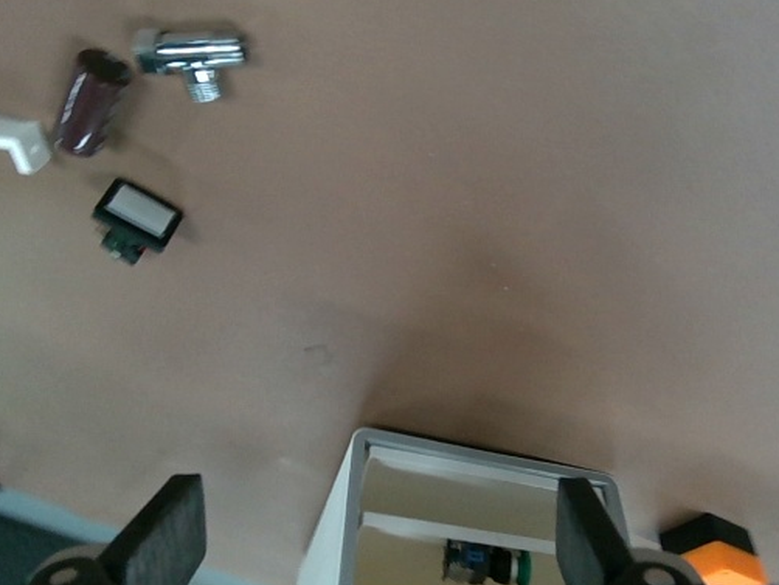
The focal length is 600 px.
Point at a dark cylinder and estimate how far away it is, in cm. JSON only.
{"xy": [100, 78], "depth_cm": 33.3}
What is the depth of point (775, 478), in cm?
61.4
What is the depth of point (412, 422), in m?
0.58
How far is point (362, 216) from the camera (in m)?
0.42
